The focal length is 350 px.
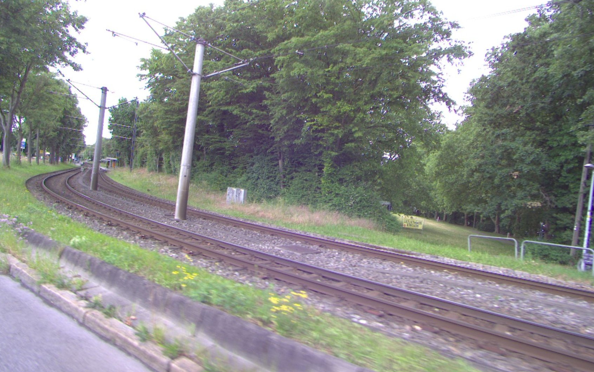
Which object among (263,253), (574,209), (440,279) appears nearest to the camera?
(440,279)

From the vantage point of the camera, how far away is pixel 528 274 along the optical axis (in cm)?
973

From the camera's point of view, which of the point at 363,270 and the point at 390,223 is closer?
the point at 363,270

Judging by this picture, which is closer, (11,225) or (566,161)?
(11,225)

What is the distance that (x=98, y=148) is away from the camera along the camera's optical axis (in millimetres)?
23700

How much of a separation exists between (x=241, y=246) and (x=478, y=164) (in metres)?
13.2

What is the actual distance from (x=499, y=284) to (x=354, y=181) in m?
12.5

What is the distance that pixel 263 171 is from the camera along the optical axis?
23878 millimetres

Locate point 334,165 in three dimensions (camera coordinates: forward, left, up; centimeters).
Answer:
(2005, -214, 114)

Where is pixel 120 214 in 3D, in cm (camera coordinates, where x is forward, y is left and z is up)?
(1313, 678, -106)

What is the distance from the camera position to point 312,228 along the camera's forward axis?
14819 millimetres

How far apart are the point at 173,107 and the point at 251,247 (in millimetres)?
21842

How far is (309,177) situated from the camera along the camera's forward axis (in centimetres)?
2160

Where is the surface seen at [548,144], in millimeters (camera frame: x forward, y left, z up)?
(18031, -12732, 1998)

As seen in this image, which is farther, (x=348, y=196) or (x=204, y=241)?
(x=348, y=196)

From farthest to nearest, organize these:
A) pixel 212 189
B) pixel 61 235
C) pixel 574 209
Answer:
pixel 212 189, pixel 574 209, pixel 61 235

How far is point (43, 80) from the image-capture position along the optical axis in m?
35.5

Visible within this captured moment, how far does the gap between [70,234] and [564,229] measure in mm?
20899

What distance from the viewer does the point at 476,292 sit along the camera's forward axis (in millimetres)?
6477

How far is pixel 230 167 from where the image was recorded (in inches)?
1048

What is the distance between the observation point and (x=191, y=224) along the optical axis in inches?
490

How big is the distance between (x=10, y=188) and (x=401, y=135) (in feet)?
61.4

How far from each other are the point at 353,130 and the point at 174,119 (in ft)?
55.3
